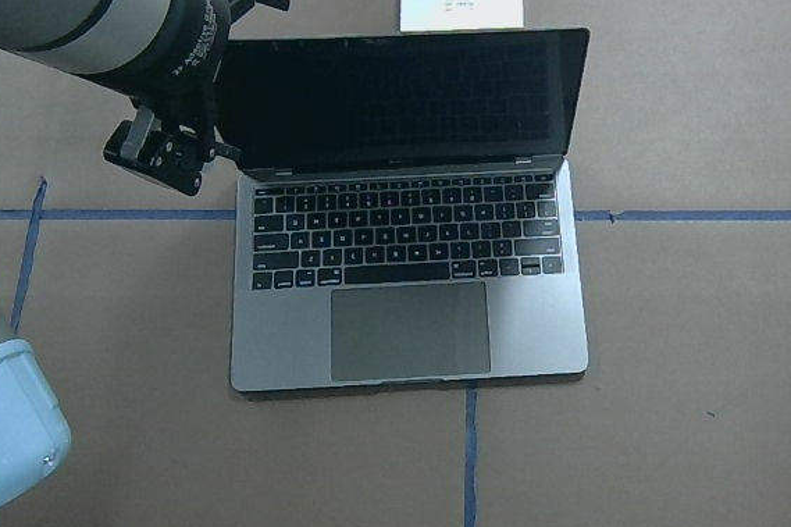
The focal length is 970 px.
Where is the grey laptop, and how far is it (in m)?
(399, 206), 0.893 m
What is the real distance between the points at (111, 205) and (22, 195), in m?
0.084
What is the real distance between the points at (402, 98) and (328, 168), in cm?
10.1
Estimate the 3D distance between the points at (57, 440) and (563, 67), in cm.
67.0
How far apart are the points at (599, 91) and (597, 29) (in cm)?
7.6
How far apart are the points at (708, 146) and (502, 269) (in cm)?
23.9
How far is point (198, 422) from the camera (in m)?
0.826
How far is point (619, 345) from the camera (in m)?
0.854
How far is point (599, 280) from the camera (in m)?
0.876
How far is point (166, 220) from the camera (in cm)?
89.6
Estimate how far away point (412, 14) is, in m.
0.952
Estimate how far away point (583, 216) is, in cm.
89.6
